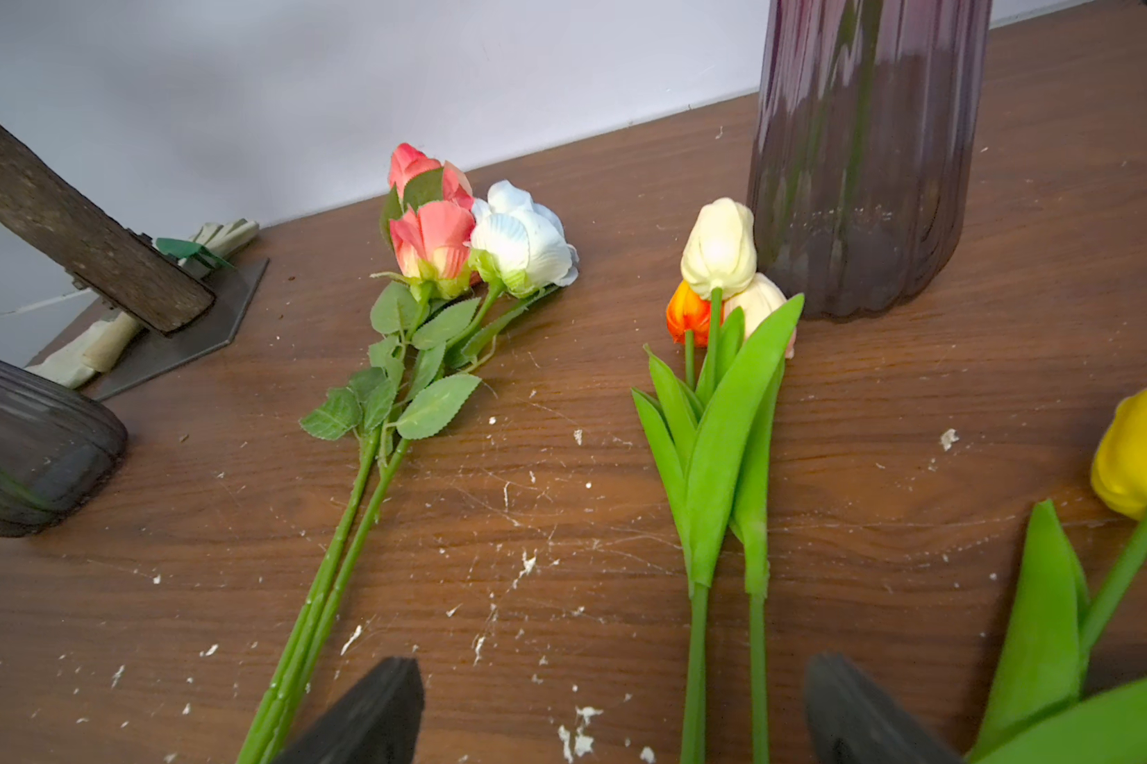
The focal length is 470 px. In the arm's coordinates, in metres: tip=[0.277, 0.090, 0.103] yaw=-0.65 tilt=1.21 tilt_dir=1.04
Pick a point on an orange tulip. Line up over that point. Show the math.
Orange tulip: at (689, 307)
Going straight down, the gripper lands at: (681, 757)
Offset right in the image ≈ 0.029 m
Offset up in the image ≈ 0.184 m
Image right, in the arm's axes = (cos(yaw), sin(yaw)) = (cos(-0.65), sin(-0.65)) = (0.796, -0.605)
Image up, in the arm's axes = (-sin(yaw), cos(yaw)) = (0.605, 0.796)
Move = offset right * image right + offset up * image up = 0.029 * (0.796, -0.605) + 0.184 * (0.605, 0.796) = (0.134, 0.129) m
New position = tip + move = (0.277, 0.090) + (0.134, 0.129) = (0.411, 0.219) m
Length of the move = sqrt(0.134^2 + 0.129^2) = 0.186 m
Lined up before moving (within 0.02 m)? 0.186 >= 0.02, so no
